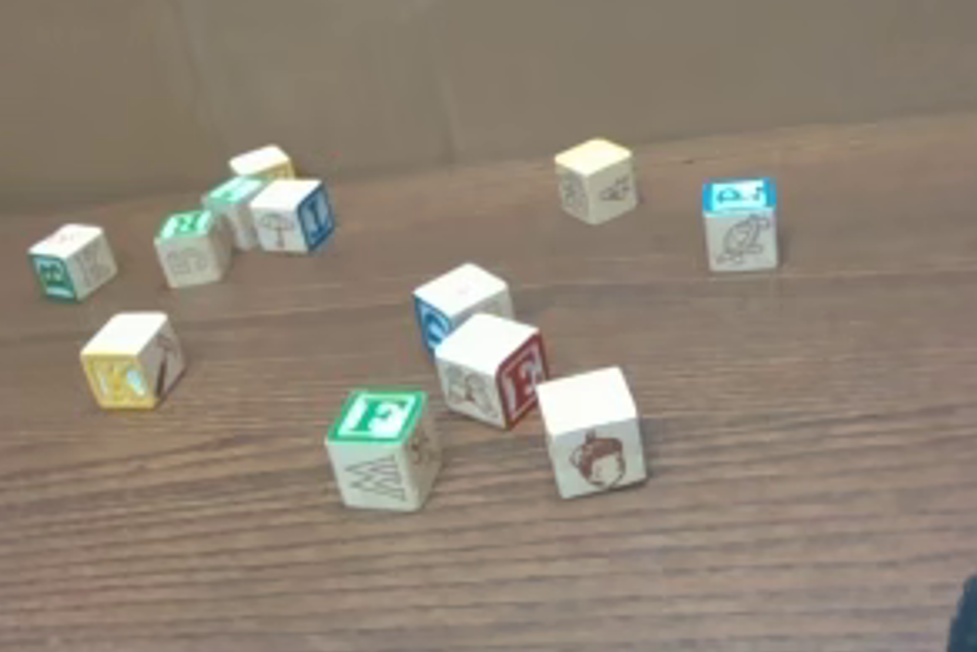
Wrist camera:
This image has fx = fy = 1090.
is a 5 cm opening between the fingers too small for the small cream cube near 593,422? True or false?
false
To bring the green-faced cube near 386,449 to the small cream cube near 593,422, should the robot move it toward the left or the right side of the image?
right
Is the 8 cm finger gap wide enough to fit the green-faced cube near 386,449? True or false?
true
